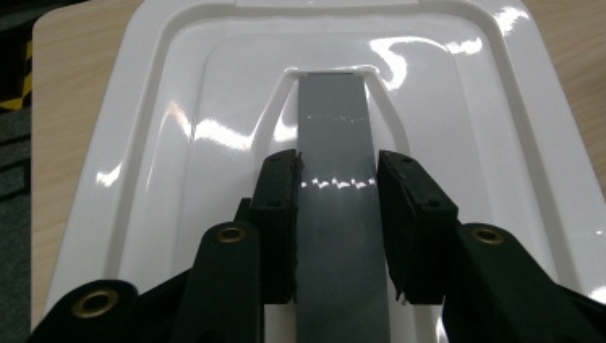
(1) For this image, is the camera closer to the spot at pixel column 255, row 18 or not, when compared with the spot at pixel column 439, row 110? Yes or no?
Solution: No
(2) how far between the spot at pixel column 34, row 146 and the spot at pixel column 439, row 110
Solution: distance from the spot at pixel column 34, row 146 to the spot at pixel column 439, row 110 is roughly 28.1cm
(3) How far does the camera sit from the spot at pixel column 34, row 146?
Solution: Judging by eye, the spot at pixel column 34, row 146 is 25.8cm from the camera.
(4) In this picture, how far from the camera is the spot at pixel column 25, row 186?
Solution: Relative to the camera, the spot at pixel column 25, row 186 sits at a depth of 92.1cm.
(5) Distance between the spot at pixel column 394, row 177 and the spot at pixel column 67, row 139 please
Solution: The real-world distance between the spot at pixel column 394, row 177 and the spot at pixel column 67, row 139 is approximately 26.2cm.
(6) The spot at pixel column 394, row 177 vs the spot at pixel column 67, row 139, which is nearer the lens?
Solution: Of the spot at pixel column 67, row 139 and the spot at pixel column 394, row 177, the one nearer the lens is the spot at pixel column 394, row 177.
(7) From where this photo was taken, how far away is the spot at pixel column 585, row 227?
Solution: From the viewpoint of this photo, the spot at pixel column 585, row 227 is 9.5cm away.
